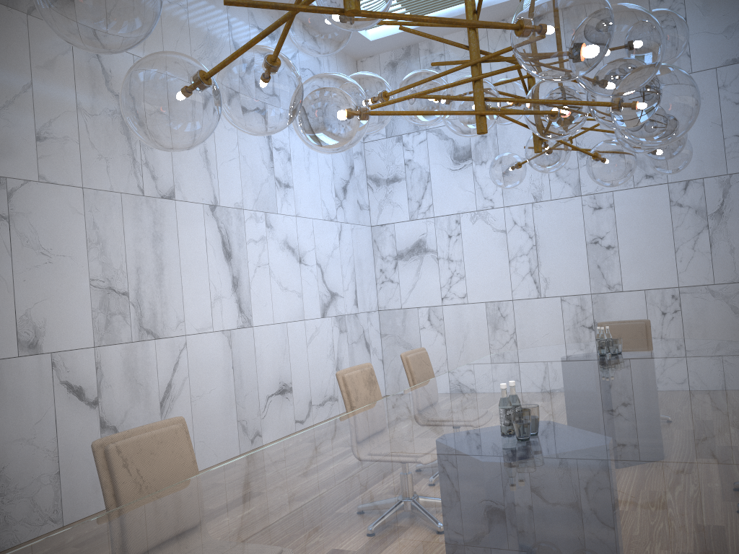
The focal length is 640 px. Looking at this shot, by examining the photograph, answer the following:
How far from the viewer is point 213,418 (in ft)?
19.9

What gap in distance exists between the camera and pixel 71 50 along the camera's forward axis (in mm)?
5041

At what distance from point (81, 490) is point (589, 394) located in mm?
3699

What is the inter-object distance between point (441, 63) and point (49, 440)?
3785 mm

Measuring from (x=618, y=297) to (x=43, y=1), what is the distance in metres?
7.59

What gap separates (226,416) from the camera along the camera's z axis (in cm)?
625

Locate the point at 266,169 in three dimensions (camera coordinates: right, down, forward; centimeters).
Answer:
(-116, -122, 724)

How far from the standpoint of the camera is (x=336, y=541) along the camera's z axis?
1616mm

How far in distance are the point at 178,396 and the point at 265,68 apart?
4.35 m

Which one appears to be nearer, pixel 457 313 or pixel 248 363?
pixel 248 363

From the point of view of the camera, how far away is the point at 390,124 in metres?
9.30

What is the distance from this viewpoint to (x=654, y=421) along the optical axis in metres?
2.62

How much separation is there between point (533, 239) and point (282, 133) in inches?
138

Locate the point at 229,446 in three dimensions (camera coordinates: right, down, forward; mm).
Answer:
(-1364, 1660, 6250)

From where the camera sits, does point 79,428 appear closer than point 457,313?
Yes

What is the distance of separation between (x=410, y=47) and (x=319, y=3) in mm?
7367

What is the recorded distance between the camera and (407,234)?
9198 mm

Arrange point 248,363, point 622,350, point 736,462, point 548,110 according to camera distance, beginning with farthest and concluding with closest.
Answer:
point 248,363 > point 622,350 > point 548,110 > point 736,462

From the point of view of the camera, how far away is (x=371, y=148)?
9451 mm

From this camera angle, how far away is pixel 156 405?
18.0 feet

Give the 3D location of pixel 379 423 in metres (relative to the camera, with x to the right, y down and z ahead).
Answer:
(0.05, 0.71, 3.09)

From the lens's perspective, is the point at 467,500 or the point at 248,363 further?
the point at 248,363

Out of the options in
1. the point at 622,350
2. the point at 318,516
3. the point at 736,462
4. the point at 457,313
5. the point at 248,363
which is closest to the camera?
the point at 318,516
